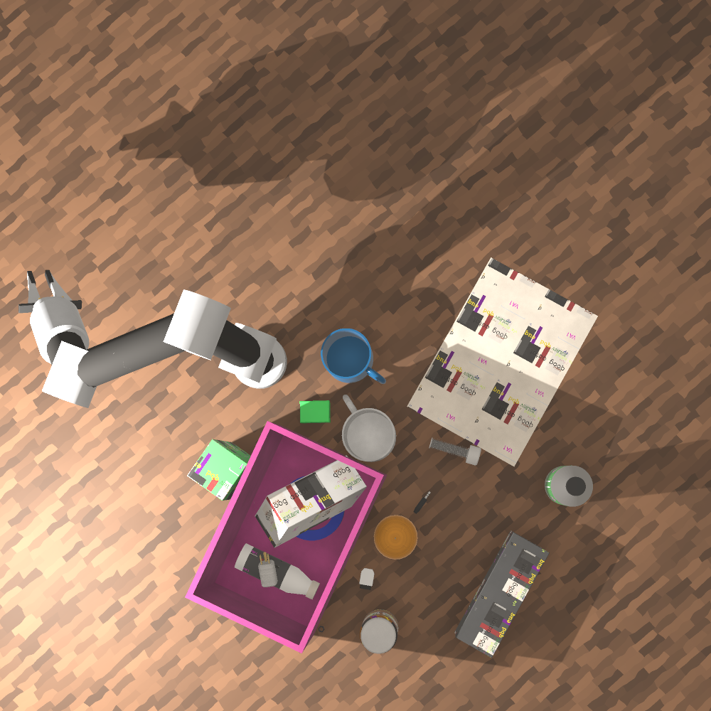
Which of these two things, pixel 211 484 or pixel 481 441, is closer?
pixel 211 484

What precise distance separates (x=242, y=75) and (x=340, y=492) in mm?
769

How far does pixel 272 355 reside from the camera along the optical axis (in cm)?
220.5

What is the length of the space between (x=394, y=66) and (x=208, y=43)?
33.4cm

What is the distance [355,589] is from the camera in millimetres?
2199

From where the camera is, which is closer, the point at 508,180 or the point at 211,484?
the point at 211,484

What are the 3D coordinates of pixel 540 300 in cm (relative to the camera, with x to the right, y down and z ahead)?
(32.0, -9.5, 222.8)

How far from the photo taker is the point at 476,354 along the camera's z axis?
2.225m

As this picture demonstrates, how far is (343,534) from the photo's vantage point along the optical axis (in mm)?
2206

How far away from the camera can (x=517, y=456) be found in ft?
7.237

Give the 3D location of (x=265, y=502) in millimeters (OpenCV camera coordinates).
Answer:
(-144, 234, 2061)

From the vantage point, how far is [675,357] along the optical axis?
2.208 metres

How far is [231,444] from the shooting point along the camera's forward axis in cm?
217.4

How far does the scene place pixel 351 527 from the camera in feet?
7.237

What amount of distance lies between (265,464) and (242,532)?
0.452 ft

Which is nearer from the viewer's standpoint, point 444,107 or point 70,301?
point 70,301

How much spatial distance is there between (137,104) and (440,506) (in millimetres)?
887
